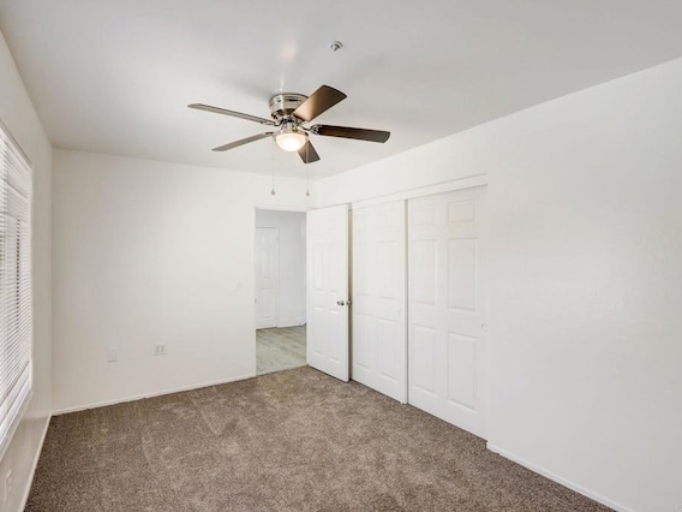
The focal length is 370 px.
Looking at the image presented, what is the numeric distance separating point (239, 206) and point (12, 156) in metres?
2.51

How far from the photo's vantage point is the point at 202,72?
2.05 metres

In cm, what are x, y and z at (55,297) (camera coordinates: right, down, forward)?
(-265, 39, 334)

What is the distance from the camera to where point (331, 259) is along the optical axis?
4495 millimetres

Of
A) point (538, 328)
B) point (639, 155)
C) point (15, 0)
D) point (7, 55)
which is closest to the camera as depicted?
point (15, 0)

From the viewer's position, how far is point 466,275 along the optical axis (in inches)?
125

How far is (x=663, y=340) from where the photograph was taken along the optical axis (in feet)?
6.74

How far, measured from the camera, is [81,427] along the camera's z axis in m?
3.09

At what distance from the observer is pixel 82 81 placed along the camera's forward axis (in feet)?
6.95

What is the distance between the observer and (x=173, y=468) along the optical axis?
8.27 feet

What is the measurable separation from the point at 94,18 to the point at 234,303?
3194 mm

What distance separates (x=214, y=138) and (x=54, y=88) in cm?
116

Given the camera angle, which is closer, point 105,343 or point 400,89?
point 400,89

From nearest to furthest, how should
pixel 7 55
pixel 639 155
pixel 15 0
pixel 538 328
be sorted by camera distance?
pixel 15 0 → pixel 7 55 → pixel 639 155 → pixel 538 328

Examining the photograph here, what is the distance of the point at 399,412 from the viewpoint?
347cm

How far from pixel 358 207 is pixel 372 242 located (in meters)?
0.48

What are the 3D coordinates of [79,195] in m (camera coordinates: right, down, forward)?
(-2.52, -0.58, 3.47)

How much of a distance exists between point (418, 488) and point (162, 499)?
61.9 inches

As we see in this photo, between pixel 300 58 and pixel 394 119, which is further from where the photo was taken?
pixel 394 119

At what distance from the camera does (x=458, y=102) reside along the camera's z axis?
8.27 ft

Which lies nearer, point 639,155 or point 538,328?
point 639,155

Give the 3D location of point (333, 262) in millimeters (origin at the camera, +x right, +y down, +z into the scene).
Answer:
(-100, 81, 4472)

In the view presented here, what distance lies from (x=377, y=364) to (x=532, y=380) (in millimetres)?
1726
